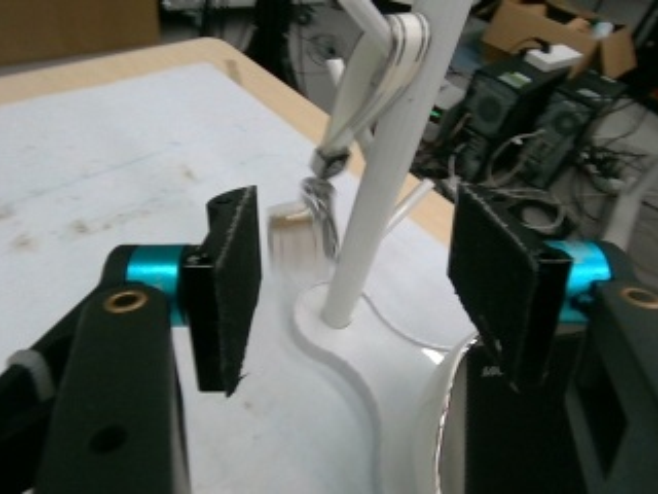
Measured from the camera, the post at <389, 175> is 207mm away.
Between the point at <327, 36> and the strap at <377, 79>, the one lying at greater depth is the point at <327, 36>.
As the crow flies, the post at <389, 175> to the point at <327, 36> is 2315mm.
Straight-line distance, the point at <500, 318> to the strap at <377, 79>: 107mm.
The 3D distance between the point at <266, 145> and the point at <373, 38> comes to 296mm.
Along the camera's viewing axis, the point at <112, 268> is 81mm out.
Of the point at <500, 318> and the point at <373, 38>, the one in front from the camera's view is the point at <500, 318>.
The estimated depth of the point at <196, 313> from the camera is 82mm.
